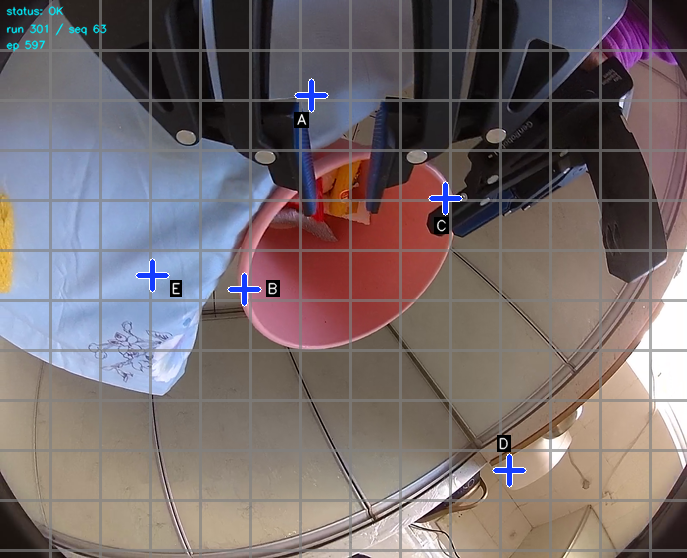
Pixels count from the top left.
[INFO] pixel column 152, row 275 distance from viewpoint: 154 millimeters
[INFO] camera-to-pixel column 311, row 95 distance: 133 millimeters
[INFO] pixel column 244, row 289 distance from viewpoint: 191 millimeters
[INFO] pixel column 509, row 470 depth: 599 millimeters
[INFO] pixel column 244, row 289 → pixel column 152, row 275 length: 73 millimeters
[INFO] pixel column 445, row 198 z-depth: 234 millimeters
